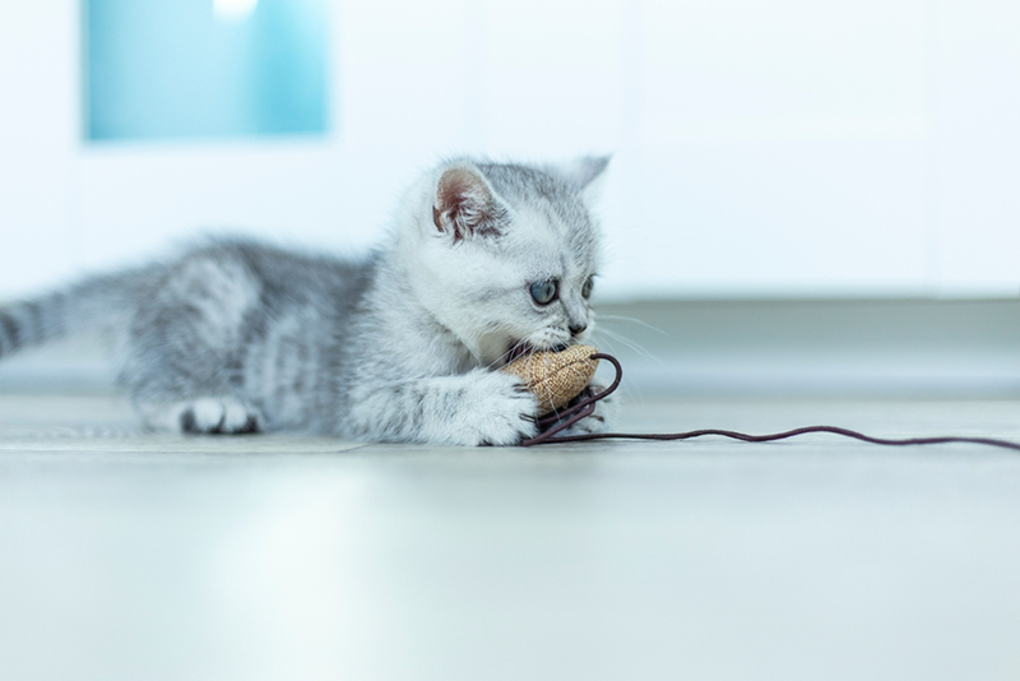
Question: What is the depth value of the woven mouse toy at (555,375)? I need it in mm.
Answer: Approx. 452 mm.

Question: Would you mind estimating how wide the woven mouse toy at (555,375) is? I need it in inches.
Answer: Approx. 1.0 in.

